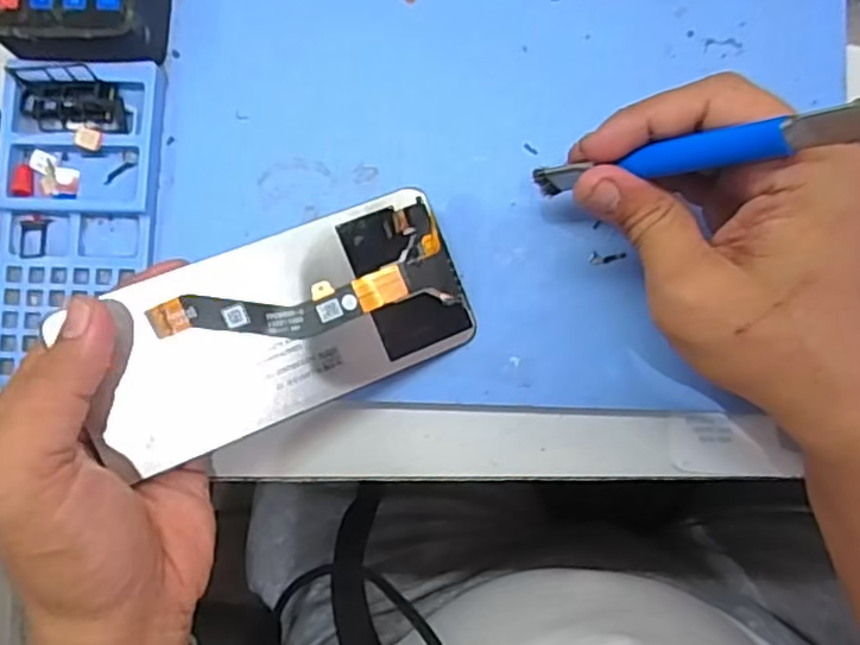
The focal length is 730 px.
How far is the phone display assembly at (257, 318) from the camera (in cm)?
30.0
